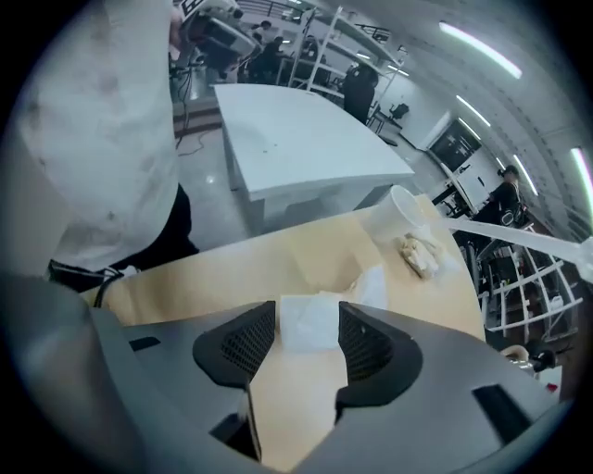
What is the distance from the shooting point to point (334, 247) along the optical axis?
0.176 m

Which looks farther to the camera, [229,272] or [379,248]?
[379,248]

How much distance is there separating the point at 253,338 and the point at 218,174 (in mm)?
1453

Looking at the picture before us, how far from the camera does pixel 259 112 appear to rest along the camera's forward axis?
311mm

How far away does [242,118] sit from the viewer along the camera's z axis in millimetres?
276

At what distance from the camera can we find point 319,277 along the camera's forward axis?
152 millimetres

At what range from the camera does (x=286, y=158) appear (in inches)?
9.04

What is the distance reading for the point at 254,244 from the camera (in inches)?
5.84

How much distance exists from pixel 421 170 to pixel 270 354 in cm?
480.0

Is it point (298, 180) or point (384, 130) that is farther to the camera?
point (384, 130)

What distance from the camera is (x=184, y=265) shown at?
0.117m

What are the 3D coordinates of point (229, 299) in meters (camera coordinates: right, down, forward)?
(-0.069, 0.060, 0.117)

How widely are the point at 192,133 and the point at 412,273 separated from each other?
2.489 m

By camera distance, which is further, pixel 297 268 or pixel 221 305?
pixel 297 268

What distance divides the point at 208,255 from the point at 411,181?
3403 mm

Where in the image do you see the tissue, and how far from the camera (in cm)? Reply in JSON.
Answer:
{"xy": [310, 318], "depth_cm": 12.1}

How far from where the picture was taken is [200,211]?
0.941 metres

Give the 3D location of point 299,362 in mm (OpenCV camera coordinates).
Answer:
(-3, 120, 107)
